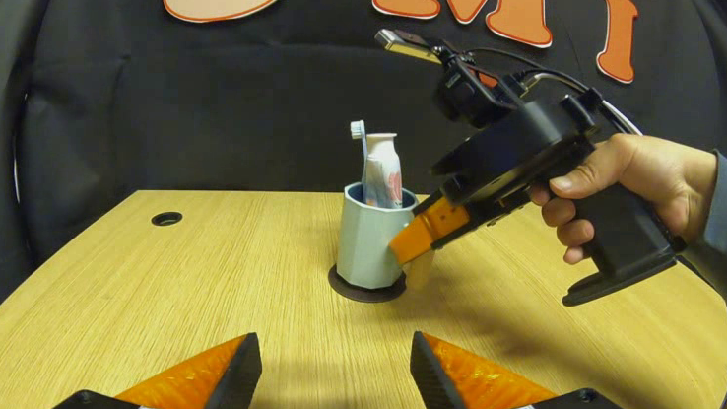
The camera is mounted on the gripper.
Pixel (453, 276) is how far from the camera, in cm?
Looks like 41.1 centimetres.
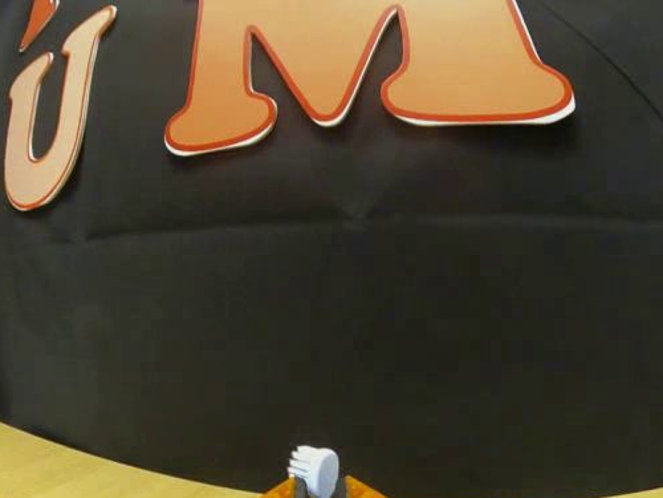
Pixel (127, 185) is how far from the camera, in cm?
Looks like 42.2 centimetres.
